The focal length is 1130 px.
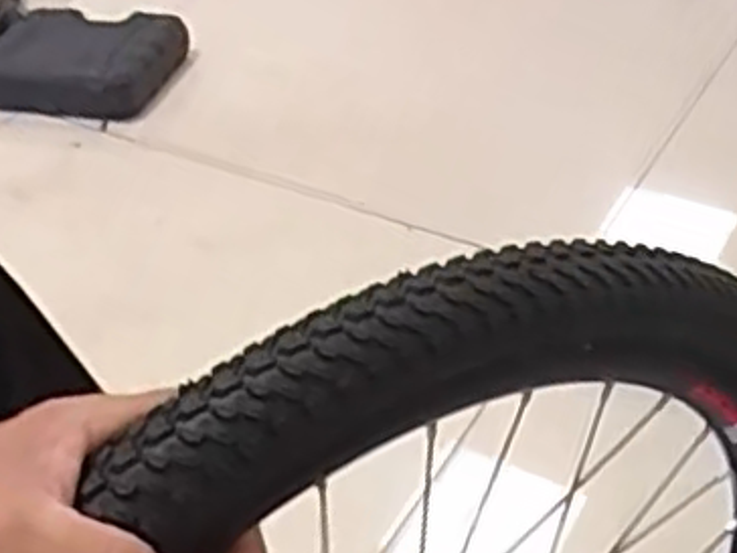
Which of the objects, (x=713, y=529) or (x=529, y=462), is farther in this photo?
(x=529, y=462)

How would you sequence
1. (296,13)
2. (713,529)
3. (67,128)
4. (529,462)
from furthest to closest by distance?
(296,13) > (67,128) > (529,462) > (713,529)

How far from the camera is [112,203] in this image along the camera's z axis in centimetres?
145.2

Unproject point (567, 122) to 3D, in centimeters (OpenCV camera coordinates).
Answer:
(32.0, -24.7, 176.8)

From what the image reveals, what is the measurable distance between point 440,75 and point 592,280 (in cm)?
144.2

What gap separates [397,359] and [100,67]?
1222 millimetres

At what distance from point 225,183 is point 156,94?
194 millimetres

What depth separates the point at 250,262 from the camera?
140.5cm

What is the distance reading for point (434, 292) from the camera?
39.5 centimetres

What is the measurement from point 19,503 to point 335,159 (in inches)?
57.66

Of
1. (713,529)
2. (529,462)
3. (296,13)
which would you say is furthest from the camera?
(296,13)

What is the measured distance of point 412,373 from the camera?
379 millimetres

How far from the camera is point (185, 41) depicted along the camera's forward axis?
1590 mm

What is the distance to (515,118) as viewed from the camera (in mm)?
1792

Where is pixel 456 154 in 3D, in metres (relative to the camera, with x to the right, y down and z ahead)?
(0.139, -0.192, 1.752)

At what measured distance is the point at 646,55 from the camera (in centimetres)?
177.9

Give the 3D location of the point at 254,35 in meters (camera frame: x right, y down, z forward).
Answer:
(-0.179, -0.384, 1.794)

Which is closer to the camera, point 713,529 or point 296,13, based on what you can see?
point 713,529

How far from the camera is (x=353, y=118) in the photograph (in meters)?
1.780

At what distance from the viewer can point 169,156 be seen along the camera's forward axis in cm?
143.6

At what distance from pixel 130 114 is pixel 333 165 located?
0.388 m

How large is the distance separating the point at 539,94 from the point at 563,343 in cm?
143.9
